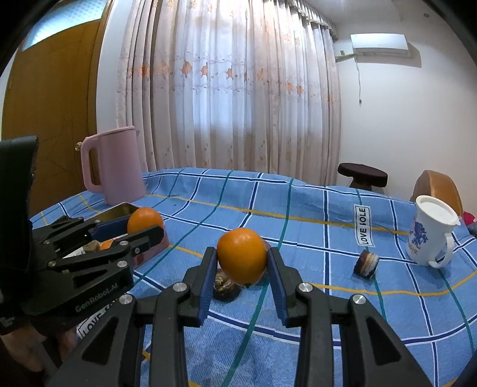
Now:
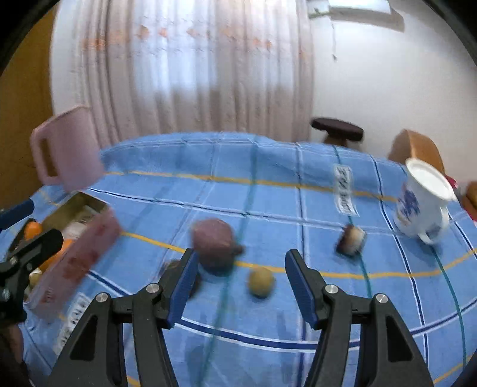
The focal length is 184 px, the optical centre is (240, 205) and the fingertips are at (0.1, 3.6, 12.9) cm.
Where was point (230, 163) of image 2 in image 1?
[267, 199]
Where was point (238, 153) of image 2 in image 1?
[274, 191]
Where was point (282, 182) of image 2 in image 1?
[311, 219]
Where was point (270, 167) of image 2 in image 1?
[301, 205]
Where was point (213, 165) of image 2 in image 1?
[252, 200]
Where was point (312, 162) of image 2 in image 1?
[337, 201]
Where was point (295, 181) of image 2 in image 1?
[323, 218]
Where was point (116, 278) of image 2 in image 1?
[163, 280]
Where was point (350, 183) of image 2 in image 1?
[368, 220]
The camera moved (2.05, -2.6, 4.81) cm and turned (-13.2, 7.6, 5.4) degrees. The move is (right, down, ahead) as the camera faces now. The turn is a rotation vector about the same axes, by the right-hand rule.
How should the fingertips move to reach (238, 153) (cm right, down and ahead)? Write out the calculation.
Match in image 1: (274, 191)
Lens distortion: small
With the camera's turn undone = (274, 191) rotated by (13.2, -7.6, -5.4) degrees = (247, 145)
Shift in x = 247 − 238 = 9 px, too small to triangulate
Estimated depth ≈ 32.4 cm
Right of the camera ≈ -0.4 cm
Down from the camera ≈ -9.4 cm
Offset = (right, down, depth) − fingertips = (-0.4, -9.4, 32.4) − (0.1, 3.6, 12.9) = (-0.5, -13.0, 19.5) cm
If I closed now, would that point be between the fingertips? no
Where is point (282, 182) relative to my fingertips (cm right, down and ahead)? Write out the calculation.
Match in image 1: (311, 219)
Lens distortion: too large to triangulate
Estimated depth ≈ 30.0 cm
Right of the camera ≈ 7.1 cm
Down from the camera ≈ -3.7 cm
Offset = (right, down, depth) − fingertips = (7.1, -3.7, 30.0) − (0.1, 3.6, 12.9) = (7.0, -7.3, 17.1) cm
If I closed now, would that point be between the fingertips? no
